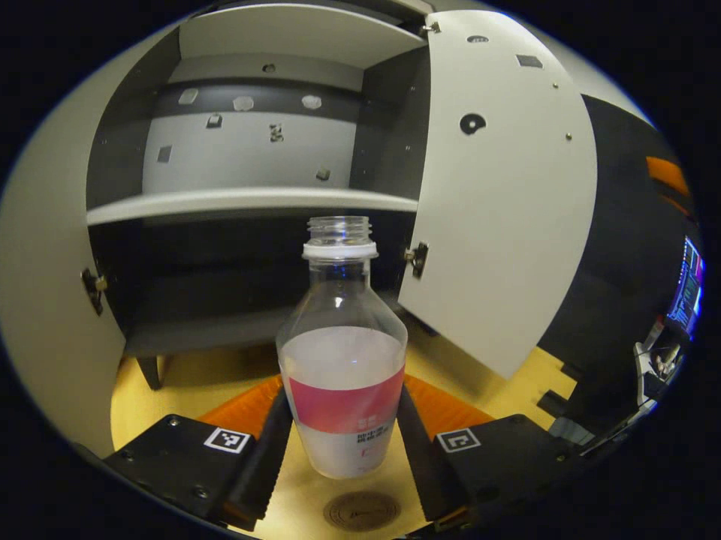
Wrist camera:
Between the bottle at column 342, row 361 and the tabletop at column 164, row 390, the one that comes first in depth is the bottle.
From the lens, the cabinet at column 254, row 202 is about 8.6 inches away.
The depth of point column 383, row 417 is 3.6 inches.
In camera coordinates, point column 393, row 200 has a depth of 12.4 inches.
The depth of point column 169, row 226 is 13.5 inches.
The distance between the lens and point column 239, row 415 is 3.2 inches.
